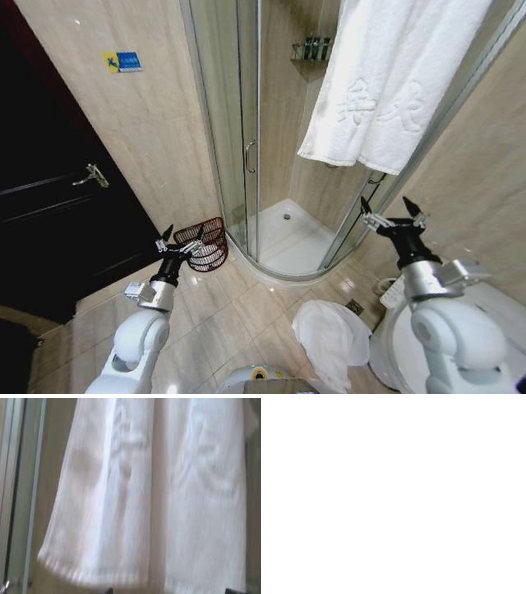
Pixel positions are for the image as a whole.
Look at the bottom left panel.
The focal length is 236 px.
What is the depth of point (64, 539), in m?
0.367
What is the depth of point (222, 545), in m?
0.307
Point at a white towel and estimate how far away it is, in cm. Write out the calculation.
Location: (148, 470)
Opposite edges: (67, 441), (245, 482)
Apparent span = sqrt((245 - 67)^2 + (482 - 441)^2) = 183 px
True span: about 26.9 cm
Distance = focal length * true span / apparent span = 236 * 26.9 / 183 = 34.7 cm
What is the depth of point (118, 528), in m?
0.339
